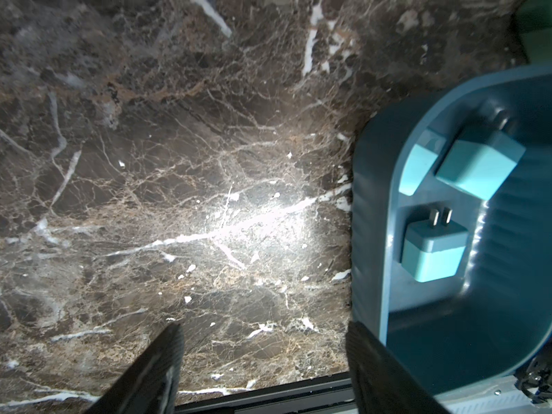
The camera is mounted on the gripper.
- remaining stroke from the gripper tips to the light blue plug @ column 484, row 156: 4 inches
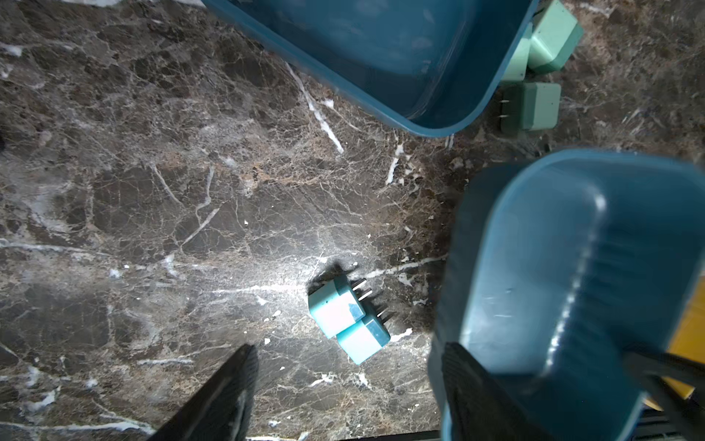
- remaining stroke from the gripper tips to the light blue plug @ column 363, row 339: 4 inches
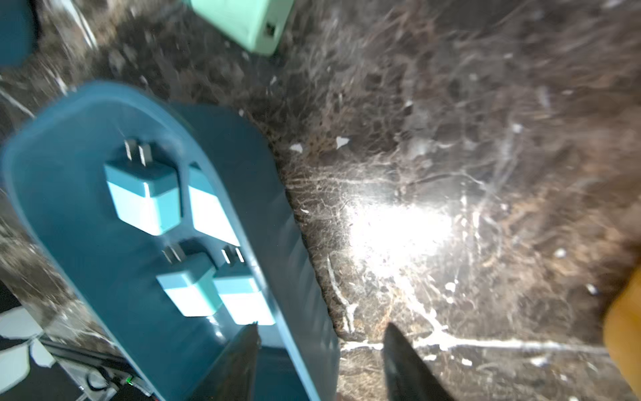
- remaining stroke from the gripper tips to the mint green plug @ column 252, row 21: 2 inches
